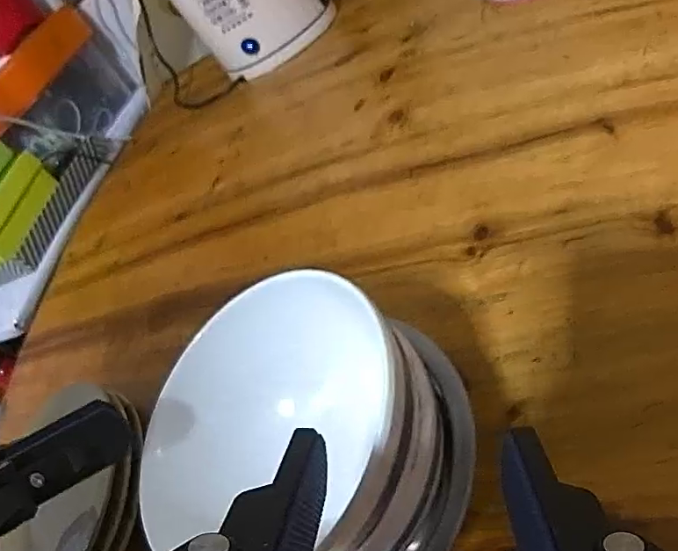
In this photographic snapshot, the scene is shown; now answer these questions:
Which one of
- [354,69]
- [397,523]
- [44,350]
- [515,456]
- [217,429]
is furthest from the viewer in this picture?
[44,350]

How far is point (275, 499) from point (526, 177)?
22.4 cm

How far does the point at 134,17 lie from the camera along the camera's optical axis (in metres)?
0.653

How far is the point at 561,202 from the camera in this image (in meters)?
0.243

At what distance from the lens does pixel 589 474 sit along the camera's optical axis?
0.166m

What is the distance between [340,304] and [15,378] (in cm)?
48.5

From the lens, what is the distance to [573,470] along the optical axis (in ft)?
0.559

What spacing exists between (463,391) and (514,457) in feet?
0.227

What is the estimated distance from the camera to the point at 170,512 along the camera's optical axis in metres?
0.169

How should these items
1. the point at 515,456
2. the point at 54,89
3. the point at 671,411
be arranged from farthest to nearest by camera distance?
the point at 54,89 → the point at 671,411 → the point at 515,456

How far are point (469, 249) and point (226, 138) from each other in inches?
12.58

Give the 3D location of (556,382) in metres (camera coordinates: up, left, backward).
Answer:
(-0.041, -0.084, -0.194)

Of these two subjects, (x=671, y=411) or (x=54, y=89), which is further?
(x=54, y=89)

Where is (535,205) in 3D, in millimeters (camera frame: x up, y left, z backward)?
(35, -95, -251)

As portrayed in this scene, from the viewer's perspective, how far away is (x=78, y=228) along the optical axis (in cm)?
61.2

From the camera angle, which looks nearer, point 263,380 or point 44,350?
point 263,380

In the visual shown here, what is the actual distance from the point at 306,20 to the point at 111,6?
0.459 m

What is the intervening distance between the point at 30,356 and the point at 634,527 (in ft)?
1.804

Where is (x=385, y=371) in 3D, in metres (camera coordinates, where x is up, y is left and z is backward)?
(-0.025, -0.012, -0.139)

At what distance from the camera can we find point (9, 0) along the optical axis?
0.665 m

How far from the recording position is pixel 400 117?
360 mm

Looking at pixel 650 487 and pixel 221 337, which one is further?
pixel 221 337

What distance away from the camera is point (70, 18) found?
0.737 m
